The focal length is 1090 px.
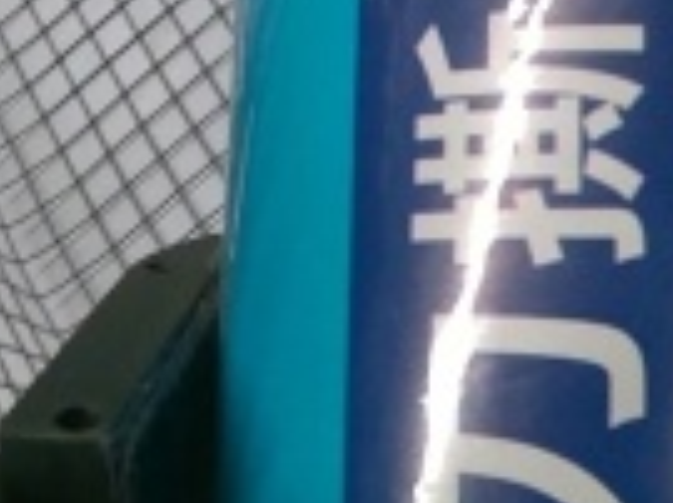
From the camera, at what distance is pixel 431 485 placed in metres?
0.067

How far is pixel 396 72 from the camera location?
0.072 meters

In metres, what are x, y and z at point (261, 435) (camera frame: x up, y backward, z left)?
(-0.013, -0.076, 0.005)

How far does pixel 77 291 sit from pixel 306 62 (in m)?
0.261

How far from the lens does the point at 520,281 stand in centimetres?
6.7

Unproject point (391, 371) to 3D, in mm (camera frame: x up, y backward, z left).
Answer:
(-8, -69, -4)

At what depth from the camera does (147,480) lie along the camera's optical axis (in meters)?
0.075

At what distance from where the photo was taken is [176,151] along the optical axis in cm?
32.4

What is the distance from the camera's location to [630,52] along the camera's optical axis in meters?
0.068

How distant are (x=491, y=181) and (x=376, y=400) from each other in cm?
1.6

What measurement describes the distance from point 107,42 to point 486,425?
0.978 ft

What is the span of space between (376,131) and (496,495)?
0.98 inches

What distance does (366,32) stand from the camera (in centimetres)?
7.4

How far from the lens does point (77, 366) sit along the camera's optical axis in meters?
0.080

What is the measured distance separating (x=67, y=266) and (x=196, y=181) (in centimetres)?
4.7

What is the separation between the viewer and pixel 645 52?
6.8cm

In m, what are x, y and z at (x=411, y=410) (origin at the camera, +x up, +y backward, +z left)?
(-0.010, -0.068, -0.005)
